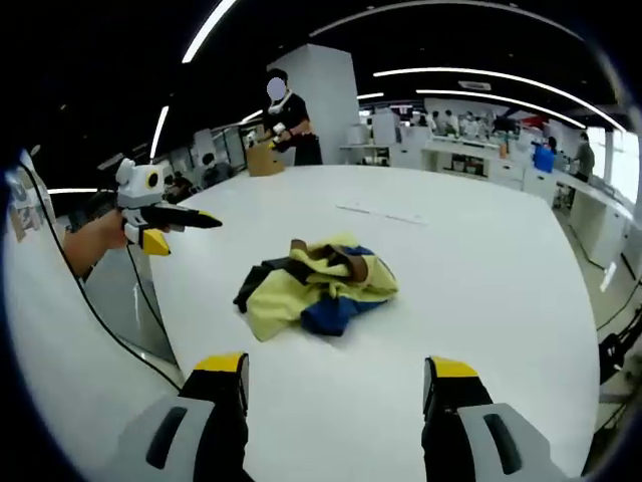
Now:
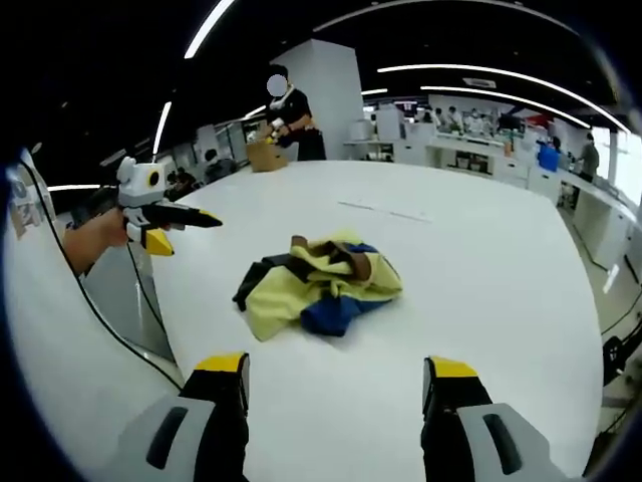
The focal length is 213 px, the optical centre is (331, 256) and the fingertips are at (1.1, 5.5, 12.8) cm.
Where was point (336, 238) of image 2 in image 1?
[334, 241]
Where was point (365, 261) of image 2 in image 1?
[362, 263]
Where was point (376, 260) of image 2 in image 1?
[373, 263]
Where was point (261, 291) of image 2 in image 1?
[261, 293]
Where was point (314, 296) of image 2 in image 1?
[313, 298]
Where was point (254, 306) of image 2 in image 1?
[254, 308]
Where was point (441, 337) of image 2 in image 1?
[438, 338]
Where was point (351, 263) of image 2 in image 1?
[349, 265]
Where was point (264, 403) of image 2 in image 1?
[264, 403]
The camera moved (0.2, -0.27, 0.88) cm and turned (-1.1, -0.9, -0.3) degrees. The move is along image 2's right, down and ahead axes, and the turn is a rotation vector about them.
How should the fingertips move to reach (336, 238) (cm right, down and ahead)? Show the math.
Match in image 1: (334, 241)
Lens distortion: small
Corrected for the turn = (334, 241) rotated by (1.1, 0.9, 0.3) degrees = (337, 237)
Parallax in x = 337 - 336 = 1 px, too small to triangulate
Depth by eye ≈ 32.3 cm
Right of the camera = (x - centre x) · depth / focal length = (336 - 331) · 32.3 / 213 = 0.8 cm
Down from the camera = (y - centre y) · depth / focal length = (238 - 256) · 32.3 / 213 = -2.7 cm
Offset = (right, down, depth) - fingertips = (0.8, -2.7, 32.3) - (1.1, 5.5, 12.8) = (-0.3, -8.2, 19.5) cm
Between the fingers? no
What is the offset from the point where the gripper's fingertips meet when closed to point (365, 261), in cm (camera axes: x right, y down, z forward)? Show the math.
Match in image 1: (362, 263)
Lens distortion: small
Corrected for the turn = (362, 263) rotated by (1.1, 0.9, 0.3) degrees = (365, 259)
Parallax in y = 259 - 261 = -2 px, too small to triangulate
Depth by eye ≈ 26.7 cm
Right of the camera = (x - centre x) · depth / focal length = (365 - 331) · 26.7 / 213 = 4.3 cm
Down from the camera = (y - centre y) · depth / focal length = (261 - 256) · 26.7 / 213 = 0.6 cm
Offset = (right, down, depth) - fingertips = (4.3, 0.6, 26.7) - (1.1, 5.5, 12.8) = (3.2, -4.9, 13.9) cm
Between the fingers? no
